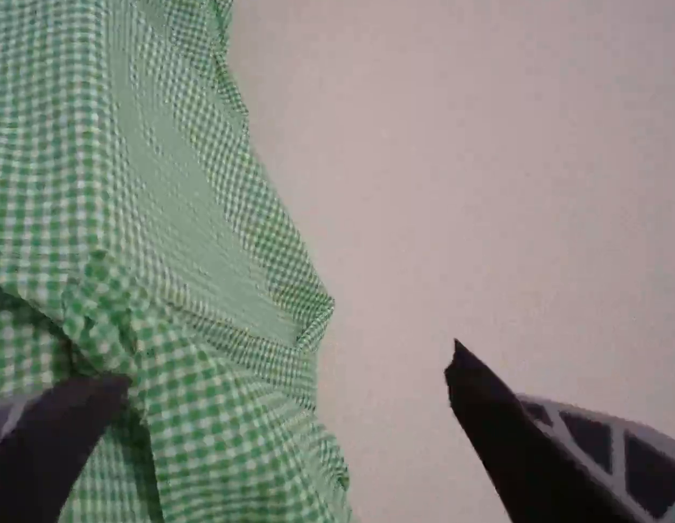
Question: How far does the point at (429, 236) lie from the point of view of this shot? [inches] Return JSON.
Answer: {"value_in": 19.0}

Question: How far does the point at (555, 382) lie from the point of view of this shot? [inches] Return JSON.
Answer: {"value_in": 16.3}

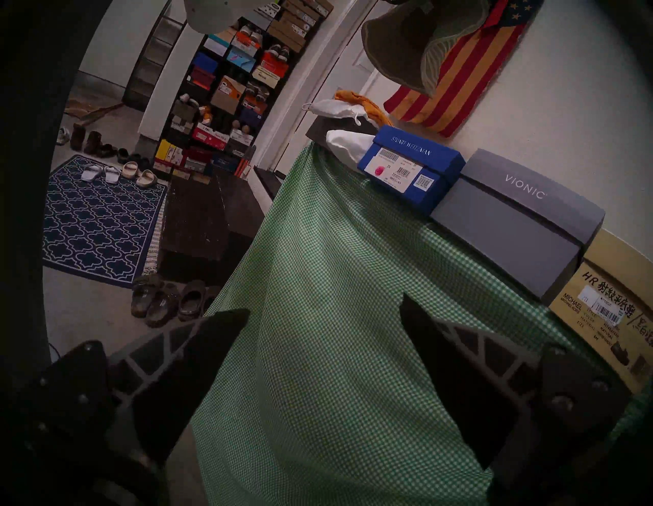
Question: How far does the point at (242, 196) lie from the point of view of this shot? [inches] Return JSON.
Answer: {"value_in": 63.9}

Question: How far does the point at (320, 46) lie from the point of view of this shot? [inches] Return JSON.
Answer: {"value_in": 64.7}

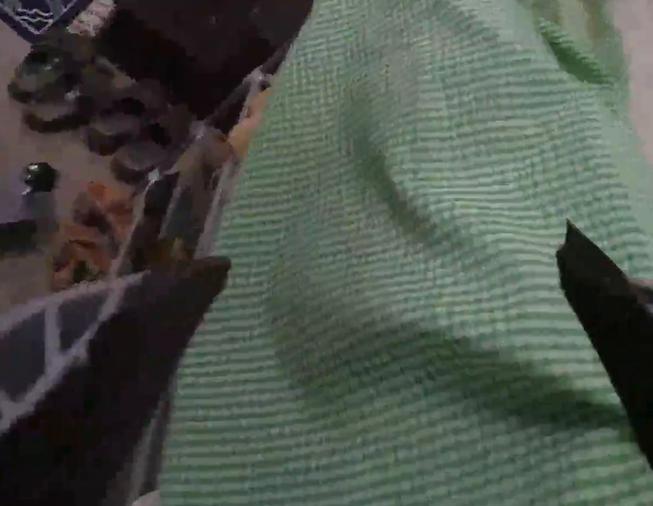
Question: How far does the point at (205, 490) lie from the point of view of this shot? [inches] Return JSON.
Answer: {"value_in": 11.7}

Question: How far does the point at (385, 314) lie from the point of view of this shot? [inches] Return JSON.
Answer: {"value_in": 10.2}

